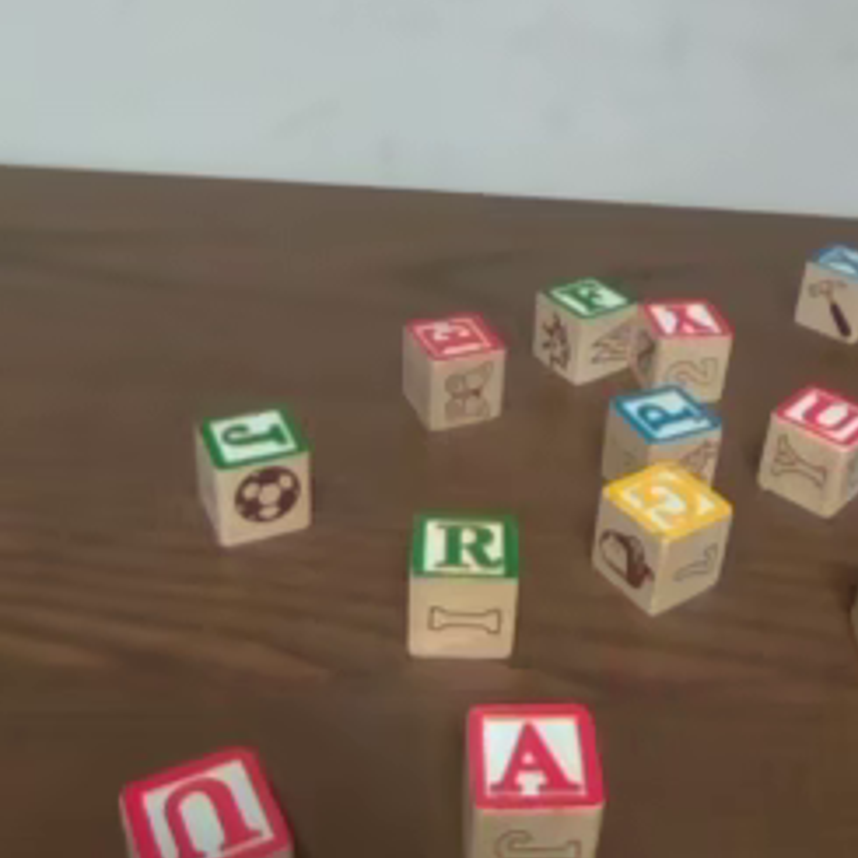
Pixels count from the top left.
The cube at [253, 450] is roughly 0.034 m across.
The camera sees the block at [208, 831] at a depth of 0.241 m.
